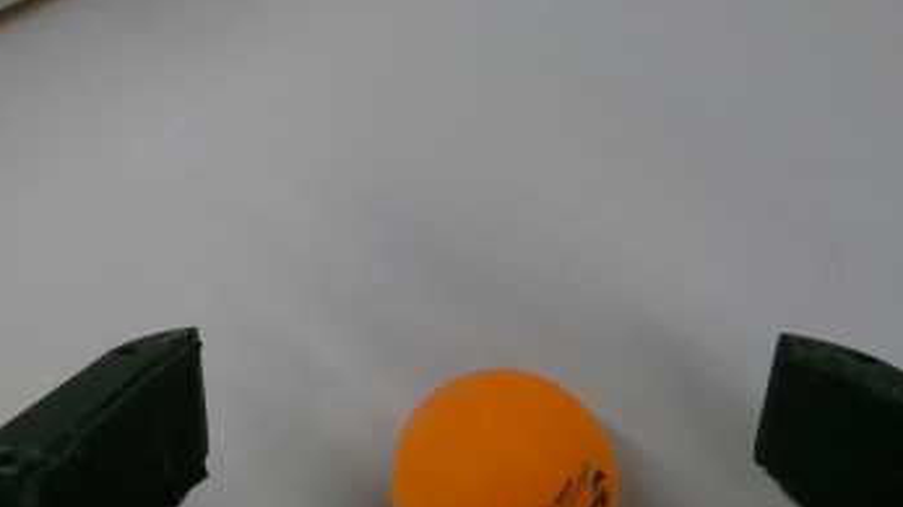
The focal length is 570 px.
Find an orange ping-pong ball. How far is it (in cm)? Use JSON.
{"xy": [503, 484], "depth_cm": 8.8}
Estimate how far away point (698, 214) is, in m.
0.155
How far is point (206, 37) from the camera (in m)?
0.217
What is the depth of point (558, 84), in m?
0.188
